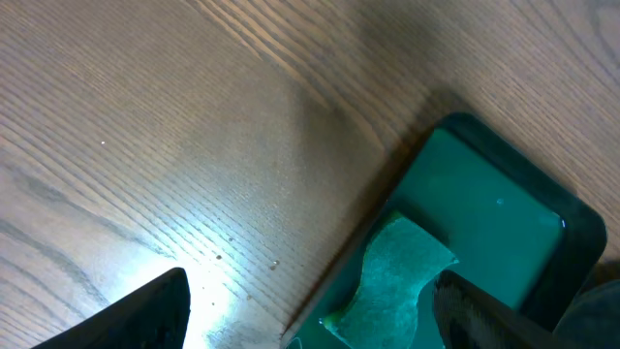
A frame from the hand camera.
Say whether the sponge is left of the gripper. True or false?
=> False
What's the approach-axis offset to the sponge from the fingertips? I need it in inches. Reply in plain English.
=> About 5.2 in along the axis.
